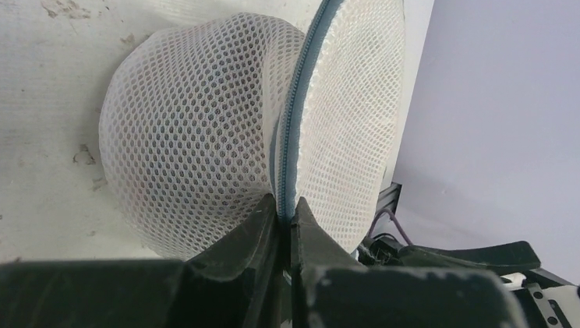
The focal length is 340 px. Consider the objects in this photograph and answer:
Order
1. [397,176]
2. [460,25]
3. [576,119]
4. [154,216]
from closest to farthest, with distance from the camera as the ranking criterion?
[154,216]
[576,119]
[460,25]
[397,176]

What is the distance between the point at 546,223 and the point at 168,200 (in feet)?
2.38

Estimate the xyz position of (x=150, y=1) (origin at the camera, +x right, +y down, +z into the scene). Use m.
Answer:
(-0.085, -0.099, 0.205)

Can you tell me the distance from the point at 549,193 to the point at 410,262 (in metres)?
0.55

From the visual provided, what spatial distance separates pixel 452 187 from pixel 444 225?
8.9 cm

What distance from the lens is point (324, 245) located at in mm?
88

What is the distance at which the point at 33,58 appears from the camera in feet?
0.55

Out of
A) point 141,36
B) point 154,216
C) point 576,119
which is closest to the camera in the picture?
point 154,216

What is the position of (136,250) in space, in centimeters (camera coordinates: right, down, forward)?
(-11.2, 6.3, 24.7)

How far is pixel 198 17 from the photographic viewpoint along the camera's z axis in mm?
236

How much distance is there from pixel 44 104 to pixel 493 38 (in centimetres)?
72.4

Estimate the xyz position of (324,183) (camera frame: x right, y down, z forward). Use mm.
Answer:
(18, 10, 170)

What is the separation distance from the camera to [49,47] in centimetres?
17.1

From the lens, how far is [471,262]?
258mm

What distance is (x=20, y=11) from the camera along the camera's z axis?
0.519 ft

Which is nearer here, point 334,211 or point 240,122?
point 240,122

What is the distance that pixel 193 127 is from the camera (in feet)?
0.47

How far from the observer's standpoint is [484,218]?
68.6 cm

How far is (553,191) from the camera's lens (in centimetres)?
61.2

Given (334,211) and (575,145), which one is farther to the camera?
(575,145)

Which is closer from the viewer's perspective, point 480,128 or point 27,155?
point 27,155

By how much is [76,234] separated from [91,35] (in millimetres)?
118

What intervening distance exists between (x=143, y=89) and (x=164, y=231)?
69mm
